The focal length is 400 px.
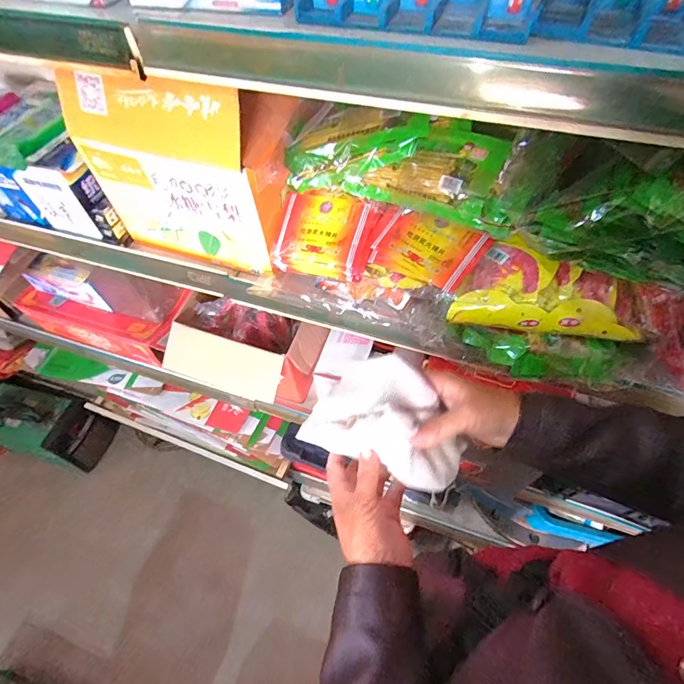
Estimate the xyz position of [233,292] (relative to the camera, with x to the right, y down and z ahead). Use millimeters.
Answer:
(-191, -87, 701)

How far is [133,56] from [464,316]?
486mm

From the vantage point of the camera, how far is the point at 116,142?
0.562m

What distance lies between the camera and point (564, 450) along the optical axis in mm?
341

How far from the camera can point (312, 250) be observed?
590 mm

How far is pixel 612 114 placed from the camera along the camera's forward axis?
0.350 meters

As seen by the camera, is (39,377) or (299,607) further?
(39,377)

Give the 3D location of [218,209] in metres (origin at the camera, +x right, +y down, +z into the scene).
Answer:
(-0.188, -0.201, 0.602)

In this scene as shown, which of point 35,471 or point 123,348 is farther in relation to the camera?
point 35,471

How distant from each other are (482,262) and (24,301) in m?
1.082

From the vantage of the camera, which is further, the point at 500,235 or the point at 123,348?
the point at 123,348

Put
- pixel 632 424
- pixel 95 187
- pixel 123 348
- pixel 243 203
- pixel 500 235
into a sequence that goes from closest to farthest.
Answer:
pixel 632 424 → pixel 500 235 → pixel 243 203 → pixel 95 187 → pixel 123 348

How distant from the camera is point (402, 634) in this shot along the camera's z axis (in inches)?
11.80

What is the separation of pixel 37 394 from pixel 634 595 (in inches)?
55.31

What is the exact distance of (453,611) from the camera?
0.359 meters

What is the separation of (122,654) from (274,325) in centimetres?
96.5

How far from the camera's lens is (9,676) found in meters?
0.966

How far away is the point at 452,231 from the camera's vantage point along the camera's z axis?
0.551 meters

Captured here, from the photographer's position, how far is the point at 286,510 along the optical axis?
1.117 meters

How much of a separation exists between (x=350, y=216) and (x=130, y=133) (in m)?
0.323

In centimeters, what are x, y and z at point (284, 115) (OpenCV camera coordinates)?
(-8.7, -33.9, 59.2)

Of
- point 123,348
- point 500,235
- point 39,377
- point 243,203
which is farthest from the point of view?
point 39,377

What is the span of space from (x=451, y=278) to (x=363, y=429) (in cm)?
28.5
